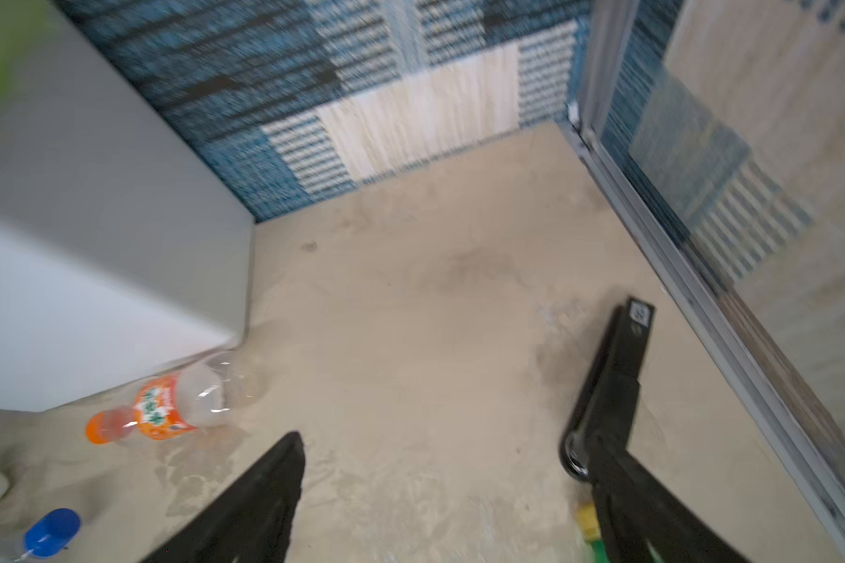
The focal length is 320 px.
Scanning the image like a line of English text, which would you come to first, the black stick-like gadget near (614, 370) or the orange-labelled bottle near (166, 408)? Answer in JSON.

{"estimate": "the orange-labelled bottle"}

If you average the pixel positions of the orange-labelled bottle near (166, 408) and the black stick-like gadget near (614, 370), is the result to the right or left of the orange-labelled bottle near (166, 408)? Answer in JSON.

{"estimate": "right"}

